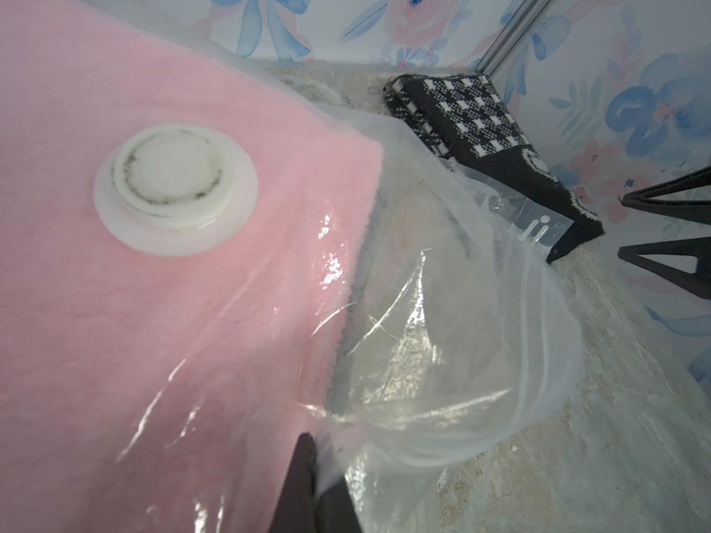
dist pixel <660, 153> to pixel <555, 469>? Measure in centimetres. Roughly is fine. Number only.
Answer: 49
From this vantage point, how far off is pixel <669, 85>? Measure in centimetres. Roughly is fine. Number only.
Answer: 53
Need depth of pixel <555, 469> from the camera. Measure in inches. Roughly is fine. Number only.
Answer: 14
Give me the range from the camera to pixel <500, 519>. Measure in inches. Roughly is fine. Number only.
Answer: 12
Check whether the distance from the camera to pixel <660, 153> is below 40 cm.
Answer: No
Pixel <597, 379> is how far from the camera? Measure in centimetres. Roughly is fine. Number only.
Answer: 44
